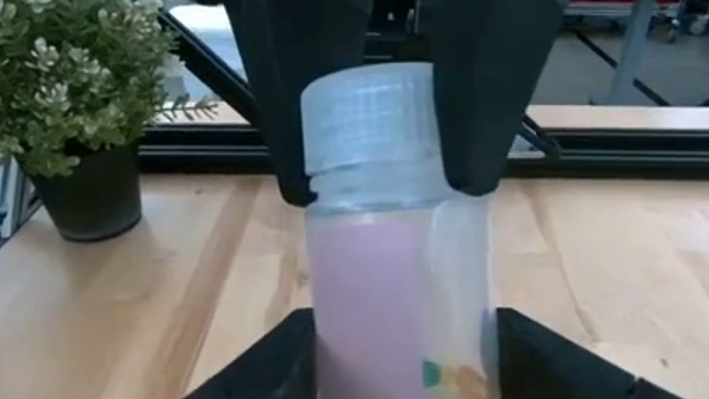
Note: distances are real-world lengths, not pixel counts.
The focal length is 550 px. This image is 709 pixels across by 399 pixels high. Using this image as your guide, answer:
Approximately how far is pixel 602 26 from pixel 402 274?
15.670 feet

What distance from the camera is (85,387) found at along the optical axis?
0.967 ft

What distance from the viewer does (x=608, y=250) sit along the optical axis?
409 millimetres

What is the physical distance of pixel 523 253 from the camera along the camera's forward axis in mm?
405

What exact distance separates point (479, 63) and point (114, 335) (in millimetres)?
317

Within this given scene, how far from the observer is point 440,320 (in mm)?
87

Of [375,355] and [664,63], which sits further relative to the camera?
[664,63]

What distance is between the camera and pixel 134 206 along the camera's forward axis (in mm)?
433

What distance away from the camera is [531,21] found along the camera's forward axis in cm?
9.0

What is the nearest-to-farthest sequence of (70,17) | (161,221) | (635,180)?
(70,17)
(161,221)
(635,180)

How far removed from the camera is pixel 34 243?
41.9 centimetres

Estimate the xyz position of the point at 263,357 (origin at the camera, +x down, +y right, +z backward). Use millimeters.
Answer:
(24, -13, -80)

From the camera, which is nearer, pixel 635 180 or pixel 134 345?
pixel 134 345

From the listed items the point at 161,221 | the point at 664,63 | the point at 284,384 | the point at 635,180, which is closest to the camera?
the point at 284,384

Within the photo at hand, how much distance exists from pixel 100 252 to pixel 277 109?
0.35m

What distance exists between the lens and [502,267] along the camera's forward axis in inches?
15.36

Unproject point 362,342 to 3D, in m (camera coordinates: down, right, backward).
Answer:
(0.024, 0.001, -0.090)

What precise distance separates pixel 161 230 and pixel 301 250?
117 mm

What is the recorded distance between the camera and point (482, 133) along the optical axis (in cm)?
8.6

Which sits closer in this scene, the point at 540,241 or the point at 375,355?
the point at 375,355

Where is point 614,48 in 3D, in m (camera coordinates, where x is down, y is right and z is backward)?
(-1.030, 1.787, -3.849)

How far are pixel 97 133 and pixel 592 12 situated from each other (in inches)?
174.82
